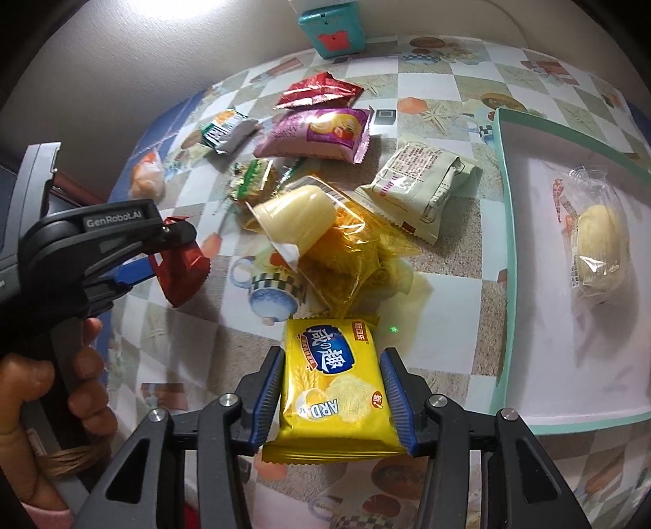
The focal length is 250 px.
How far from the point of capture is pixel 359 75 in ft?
0.747

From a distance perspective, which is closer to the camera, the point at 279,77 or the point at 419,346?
the point at 419,346

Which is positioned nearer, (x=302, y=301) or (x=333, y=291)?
(x=333, y=291)

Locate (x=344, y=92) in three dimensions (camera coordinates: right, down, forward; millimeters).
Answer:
(13, -171, 173)

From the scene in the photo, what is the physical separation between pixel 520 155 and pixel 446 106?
8.9cm

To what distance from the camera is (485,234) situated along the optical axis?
0.487ft

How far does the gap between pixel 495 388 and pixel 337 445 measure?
110mm

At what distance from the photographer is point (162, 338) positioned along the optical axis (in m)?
0.226

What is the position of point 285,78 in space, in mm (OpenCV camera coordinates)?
(-67, -313, 276)

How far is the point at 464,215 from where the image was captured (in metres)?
0.156

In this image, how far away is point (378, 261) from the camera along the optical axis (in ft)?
0.483

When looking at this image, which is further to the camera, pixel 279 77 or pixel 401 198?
pixel 279 77

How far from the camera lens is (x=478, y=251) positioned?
5.83 inches

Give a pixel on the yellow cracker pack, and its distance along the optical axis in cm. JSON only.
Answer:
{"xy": [335, 383], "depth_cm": 10.0}

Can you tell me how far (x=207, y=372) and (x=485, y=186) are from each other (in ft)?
0.915

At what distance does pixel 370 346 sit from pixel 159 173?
363 mm

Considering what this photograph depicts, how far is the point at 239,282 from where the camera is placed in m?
0.205

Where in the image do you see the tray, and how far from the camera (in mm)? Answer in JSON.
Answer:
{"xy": [536, 271], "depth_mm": 128}

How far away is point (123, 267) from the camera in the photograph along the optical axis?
0.495ft
